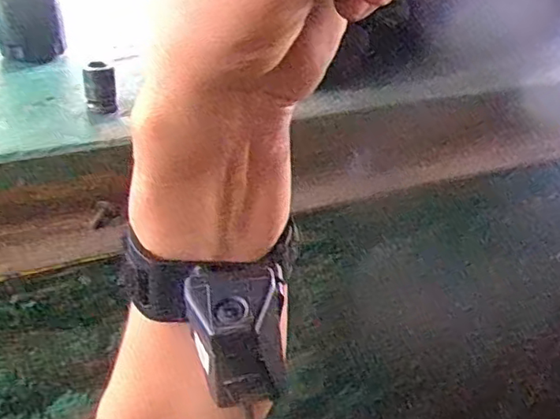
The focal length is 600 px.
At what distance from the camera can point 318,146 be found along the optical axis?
53.4cm

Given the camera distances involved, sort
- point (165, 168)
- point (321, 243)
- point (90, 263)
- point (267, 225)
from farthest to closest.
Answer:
point (321, 243) > point (90, 263) > point (267, 225) > point (165, 168)

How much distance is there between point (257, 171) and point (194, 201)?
2.7cm

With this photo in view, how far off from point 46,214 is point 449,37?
0.439 metres

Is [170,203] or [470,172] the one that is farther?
[470,172]

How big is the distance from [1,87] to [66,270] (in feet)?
0.718

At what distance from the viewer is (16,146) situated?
45.3 cm

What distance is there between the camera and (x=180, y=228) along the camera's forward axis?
0.241 metres

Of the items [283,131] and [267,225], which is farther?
[267,225]

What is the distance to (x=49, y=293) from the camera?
440mm

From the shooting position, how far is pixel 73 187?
462 mm

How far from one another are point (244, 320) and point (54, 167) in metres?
0.299

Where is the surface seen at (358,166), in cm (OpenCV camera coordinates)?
(7.3, -4.0, 55.6)

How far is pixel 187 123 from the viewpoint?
203 mm

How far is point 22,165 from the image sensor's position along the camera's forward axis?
1.461 ft

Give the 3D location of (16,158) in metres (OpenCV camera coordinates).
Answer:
(-0.196, -0.038, 0.444)

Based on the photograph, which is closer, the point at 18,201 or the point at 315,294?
the point at 18,201

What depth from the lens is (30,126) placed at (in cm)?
48.2

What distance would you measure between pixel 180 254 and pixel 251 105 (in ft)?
0.255

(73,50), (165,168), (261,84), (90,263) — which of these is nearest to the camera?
(261,84)

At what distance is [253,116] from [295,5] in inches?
1.83

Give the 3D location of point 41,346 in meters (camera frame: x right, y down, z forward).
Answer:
(-0.186, 0.107, 0.466)

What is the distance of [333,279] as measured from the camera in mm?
577
